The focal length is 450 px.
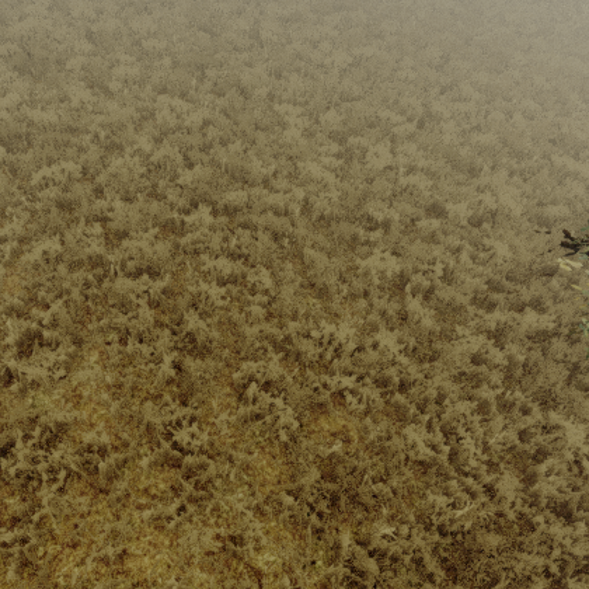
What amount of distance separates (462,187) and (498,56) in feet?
29.0

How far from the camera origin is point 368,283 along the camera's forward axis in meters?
7.85

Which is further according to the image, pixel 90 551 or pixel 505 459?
pixel 505 459

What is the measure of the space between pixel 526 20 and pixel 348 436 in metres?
19.5

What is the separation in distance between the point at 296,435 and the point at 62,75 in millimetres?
10046

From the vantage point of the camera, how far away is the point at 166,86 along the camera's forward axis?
36.9ft

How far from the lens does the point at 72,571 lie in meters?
4.36

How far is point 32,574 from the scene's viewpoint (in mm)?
4255

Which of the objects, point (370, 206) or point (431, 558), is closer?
point (431, 558)

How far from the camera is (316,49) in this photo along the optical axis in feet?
45.5

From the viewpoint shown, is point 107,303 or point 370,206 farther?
point 370,206

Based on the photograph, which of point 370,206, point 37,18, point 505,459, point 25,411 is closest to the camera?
point 25,411

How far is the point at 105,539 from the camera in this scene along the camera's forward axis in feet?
15.2

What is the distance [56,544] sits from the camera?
4475 mm

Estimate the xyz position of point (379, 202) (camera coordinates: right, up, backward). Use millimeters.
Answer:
(1600, 1786, -9185)

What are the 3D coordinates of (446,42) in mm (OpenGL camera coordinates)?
(4723, 8008, -15385)

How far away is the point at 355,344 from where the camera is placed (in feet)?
22.9

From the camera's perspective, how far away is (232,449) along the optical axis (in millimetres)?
5632

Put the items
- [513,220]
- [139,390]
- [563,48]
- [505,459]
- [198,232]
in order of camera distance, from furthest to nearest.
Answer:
1. [563,48]
2. [513,220]
3. [198,232]
4. [505,459]
5. [139,390]

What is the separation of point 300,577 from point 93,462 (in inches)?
103

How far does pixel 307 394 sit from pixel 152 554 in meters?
2.70

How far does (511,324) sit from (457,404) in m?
2.11

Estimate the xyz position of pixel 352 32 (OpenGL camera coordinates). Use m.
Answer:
(1.76, 8.40, -15.13)
